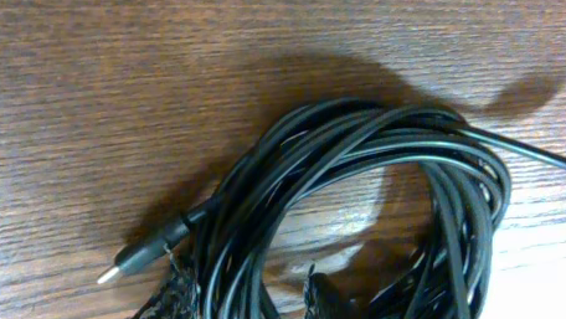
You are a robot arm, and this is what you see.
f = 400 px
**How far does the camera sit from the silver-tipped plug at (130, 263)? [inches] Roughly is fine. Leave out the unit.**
4

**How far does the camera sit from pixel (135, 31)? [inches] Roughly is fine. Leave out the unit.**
4

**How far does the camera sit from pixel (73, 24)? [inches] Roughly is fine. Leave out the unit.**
3

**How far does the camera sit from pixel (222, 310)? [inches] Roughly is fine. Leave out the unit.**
4

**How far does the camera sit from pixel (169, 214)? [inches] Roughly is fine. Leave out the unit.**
4

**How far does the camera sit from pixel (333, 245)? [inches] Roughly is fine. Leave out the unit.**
5

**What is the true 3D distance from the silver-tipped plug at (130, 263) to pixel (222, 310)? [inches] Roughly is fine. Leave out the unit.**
1

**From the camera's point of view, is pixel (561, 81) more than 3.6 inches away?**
Yes.

